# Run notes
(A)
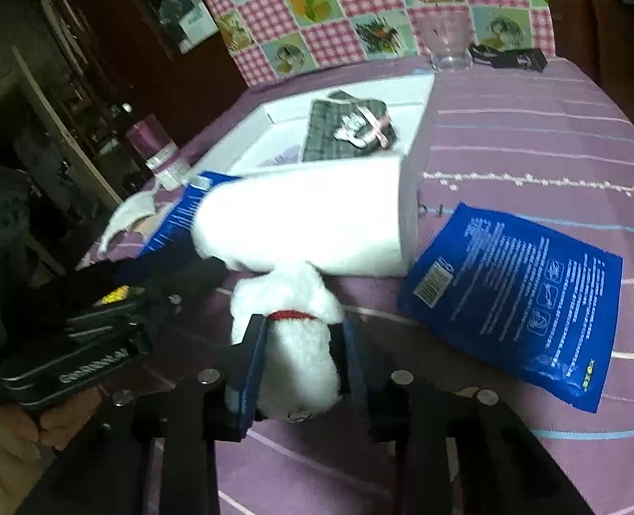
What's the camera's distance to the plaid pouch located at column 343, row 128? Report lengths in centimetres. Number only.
23.6
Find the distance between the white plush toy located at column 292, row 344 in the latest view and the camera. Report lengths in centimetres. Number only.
11.4
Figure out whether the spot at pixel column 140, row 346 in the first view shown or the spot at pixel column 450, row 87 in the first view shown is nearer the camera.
spot at pixel column 140, row 346 in the first view shown
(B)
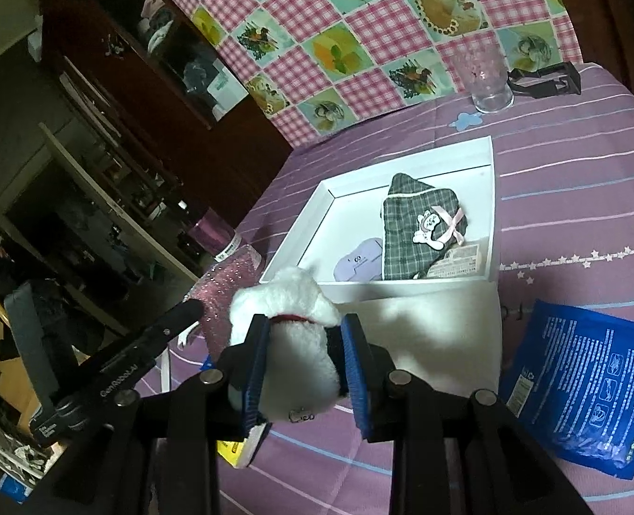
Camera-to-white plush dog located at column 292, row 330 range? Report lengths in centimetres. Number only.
11.9
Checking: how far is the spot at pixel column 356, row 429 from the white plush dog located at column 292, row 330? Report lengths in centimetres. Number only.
13.5
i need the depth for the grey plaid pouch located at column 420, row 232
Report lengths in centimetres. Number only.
24.1
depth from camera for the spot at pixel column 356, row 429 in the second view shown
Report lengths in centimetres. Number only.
19.6
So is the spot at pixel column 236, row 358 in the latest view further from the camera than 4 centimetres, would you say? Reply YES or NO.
YES.
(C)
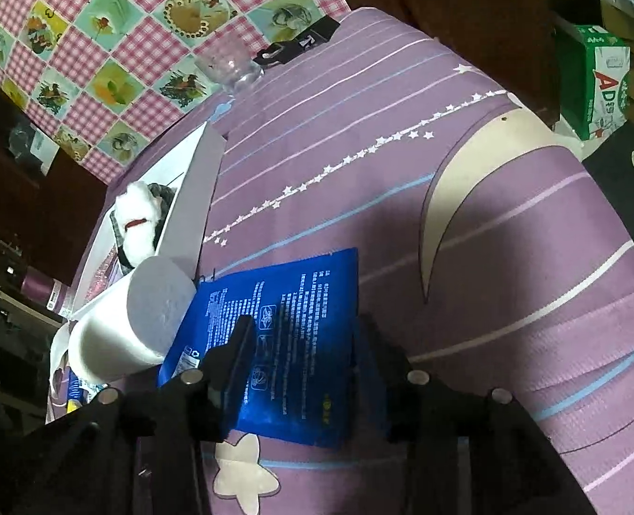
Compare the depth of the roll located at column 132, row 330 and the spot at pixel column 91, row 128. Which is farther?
spot at pixel column 91, row 128
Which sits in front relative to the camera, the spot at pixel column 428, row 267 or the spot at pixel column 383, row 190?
spot at pixel column 428, row 267
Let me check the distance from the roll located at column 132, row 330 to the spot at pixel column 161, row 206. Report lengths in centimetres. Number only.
14.2
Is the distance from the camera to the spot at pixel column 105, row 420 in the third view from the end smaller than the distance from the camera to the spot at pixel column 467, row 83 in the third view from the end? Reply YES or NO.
YES.
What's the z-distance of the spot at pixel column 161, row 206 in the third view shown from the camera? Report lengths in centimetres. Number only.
24.2
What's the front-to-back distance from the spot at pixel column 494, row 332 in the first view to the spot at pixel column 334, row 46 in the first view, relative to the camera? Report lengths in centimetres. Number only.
40.2
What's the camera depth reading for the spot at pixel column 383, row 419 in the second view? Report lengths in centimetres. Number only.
6.8
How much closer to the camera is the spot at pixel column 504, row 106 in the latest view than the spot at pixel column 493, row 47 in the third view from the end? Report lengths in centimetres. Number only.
23.2
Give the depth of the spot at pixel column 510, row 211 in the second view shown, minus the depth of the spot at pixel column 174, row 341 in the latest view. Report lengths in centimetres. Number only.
6.9
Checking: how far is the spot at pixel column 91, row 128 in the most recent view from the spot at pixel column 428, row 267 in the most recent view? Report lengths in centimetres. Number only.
77.8
